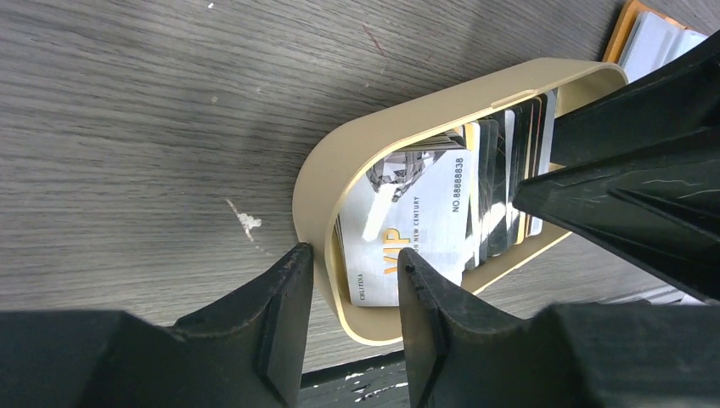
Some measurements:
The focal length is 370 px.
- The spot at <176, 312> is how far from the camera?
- 6.2 in.
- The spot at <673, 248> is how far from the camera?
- 5.4 in.
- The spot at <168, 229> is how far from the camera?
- 5.6 in.
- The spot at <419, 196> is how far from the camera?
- 6.0 in.
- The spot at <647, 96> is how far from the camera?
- 6.2 in.
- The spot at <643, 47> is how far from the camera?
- 9.4 in.
